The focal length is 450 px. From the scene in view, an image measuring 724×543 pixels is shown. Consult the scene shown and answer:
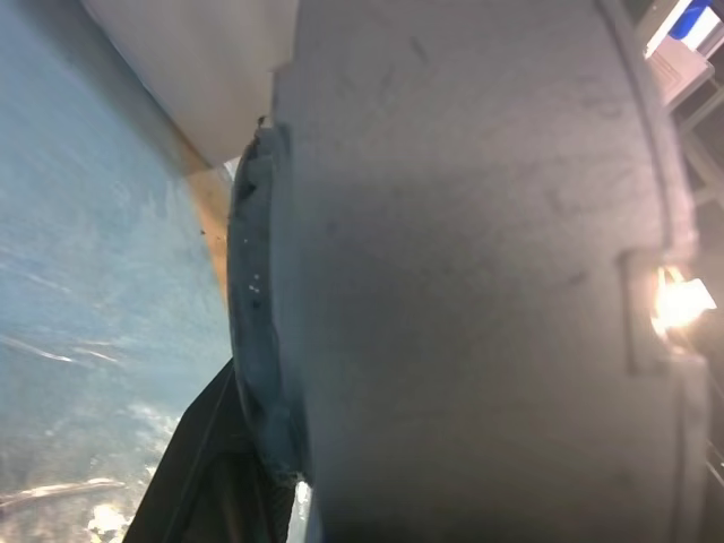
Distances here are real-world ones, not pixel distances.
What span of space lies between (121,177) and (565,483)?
45.8cm

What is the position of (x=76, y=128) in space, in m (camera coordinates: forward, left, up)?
(0.362, 0.239, 0.121)

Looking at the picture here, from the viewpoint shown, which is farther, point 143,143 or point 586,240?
point 143,143

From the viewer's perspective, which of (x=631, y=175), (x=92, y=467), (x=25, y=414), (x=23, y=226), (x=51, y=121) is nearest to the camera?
(x=631, y=175)

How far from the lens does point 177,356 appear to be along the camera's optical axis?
35.6 cm

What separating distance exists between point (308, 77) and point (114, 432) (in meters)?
0.241

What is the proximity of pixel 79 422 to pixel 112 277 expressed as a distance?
126 millimetres

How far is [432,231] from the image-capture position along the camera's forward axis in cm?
5.5

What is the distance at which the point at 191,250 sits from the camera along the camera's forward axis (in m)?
0.536

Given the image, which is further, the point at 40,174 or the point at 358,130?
the point at 40,174

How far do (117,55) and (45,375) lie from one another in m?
0.552

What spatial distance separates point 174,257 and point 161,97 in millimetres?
329

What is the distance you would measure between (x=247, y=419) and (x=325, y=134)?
0.045 m

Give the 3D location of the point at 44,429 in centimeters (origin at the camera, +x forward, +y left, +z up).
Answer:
(18.7, 13.8, -6.7)

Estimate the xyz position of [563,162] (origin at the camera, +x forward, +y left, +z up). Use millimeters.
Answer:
(53, -24, 13)

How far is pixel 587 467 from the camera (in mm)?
52

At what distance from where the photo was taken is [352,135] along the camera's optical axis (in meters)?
0.058

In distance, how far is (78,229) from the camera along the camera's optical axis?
293 mm

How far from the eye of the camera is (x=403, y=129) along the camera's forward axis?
0.057 m

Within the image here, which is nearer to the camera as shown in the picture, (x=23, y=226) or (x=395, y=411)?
(x=395, y=411)

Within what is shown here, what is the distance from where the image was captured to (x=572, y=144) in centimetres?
5.3

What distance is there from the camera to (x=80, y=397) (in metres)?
0.219

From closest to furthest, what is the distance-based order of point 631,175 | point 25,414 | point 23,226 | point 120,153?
point 631,175, point 25,414, point 23,226, point 120,153
